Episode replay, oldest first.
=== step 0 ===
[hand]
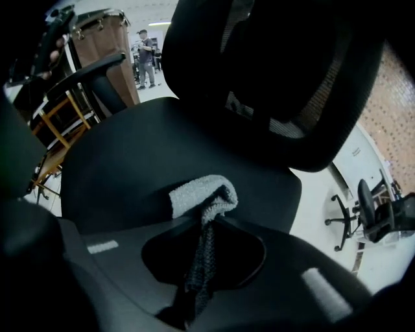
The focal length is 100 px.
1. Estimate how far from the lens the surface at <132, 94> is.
Approx. 20.1in
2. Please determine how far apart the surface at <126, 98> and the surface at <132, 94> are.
Approx. 2.3in
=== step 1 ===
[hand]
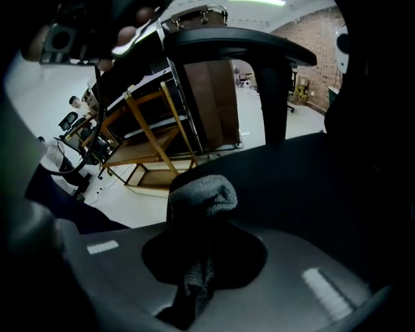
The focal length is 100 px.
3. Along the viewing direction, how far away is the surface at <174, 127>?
Approx. 21.3in
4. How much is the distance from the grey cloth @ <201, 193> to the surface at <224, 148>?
Approx. 28.2in
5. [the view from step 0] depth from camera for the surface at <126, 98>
Approx. 18.9in
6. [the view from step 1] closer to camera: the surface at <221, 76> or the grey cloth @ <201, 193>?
The grey cloth @ <201, 193>
